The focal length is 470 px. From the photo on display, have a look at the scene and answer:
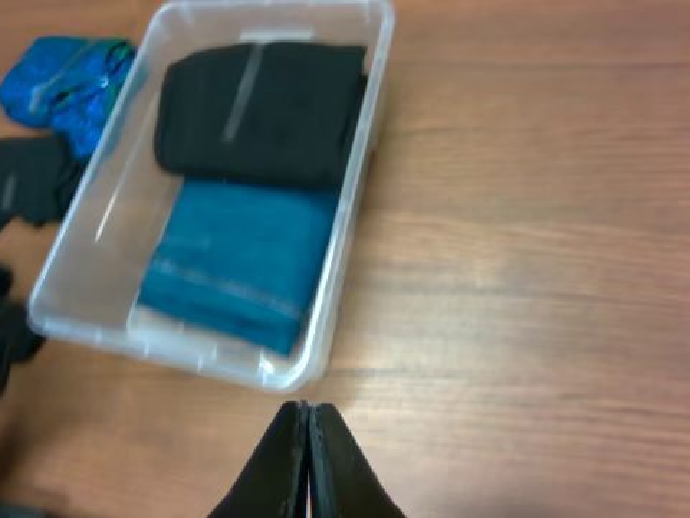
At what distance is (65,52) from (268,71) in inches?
15.58

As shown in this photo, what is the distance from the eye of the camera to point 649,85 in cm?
53.1

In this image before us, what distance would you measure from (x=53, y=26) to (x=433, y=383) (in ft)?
2.752

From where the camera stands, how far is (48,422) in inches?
19.80

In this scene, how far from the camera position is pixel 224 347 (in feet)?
1.560

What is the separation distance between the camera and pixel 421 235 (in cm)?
51.1

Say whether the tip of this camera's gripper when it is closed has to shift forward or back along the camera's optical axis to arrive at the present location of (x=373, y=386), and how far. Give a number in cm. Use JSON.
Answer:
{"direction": "forward", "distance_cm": 36.9}

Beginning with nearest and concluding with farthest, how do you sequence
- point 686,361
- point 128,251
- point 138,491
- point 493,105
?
point 686,361, point 138,491, point 128,251, point 493,105

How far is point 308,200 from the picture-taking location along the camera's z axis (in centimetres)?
48.1

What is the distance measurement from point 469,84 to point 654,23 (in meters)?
0.214

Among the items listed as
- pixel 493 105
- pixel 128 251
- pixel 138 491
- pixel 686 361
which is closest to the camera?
pixel 686 361

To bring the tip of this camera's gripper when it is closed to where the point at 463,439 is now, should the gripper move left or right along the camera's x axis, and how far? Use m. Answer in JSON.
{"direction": "right", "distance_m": 0.115}

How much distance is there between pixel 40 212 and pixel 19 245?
2.45 inches

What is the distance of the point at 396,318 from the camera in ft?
1.587

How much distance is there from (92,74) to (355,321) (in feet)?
1.629

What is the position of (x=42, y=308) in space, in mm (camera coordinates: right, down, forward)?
(-280, 46, 408)

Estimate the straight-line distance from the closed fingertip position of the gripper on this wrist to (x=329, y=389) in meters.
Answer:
0.386

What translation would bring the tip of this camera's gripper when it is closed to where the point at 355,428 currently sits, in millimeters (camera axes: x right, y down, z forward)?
(18, 128, 357)

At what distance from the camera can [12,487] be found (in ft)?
1.584

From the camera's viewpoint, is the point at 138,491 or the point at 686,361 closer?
the point at 686,361

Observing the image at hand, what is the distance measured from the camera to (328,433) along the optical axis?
0.078 m

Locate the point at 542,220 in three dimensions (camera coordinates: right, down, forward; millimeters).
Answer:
(202, -39, 496)

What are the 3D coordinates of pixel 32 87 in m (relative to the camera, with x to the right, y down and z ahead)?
(-0.448, -0.247, 0.628)

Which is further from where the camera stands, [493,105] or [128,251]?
[493,105]

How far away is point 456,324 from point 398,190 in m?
0.163

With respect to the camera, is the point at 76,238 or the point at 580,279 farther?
the point at 580,279

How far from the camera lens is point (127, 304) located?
520 mm
